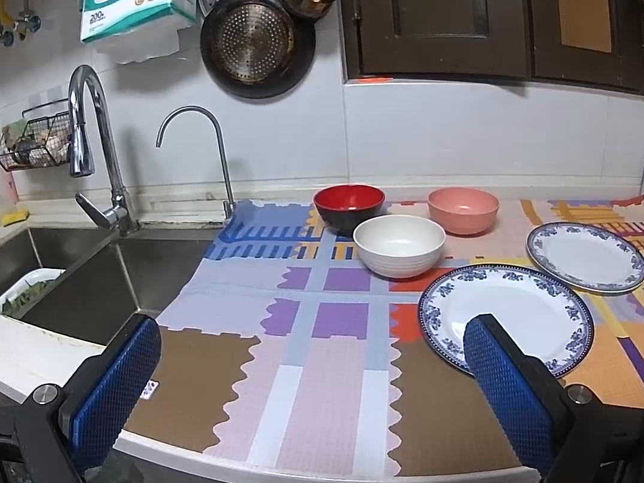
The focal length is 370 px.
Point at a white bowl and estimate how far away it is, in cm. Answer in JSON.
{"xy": [397, 244], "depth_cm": 51.9}
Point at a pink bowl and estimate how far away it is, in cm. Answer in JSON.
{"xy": [467, 219], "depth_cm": 51.8}
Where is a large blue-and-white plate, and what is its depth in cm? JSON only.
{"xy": [547, 319], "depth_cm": 34.4}
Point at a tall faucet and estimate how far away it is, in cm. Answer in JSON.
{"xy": [118, 217], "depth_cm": 67.7}
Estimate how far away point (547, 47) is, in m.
0.584
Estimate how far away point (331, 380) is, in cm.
31.7
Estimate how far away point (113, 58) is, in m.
0.607
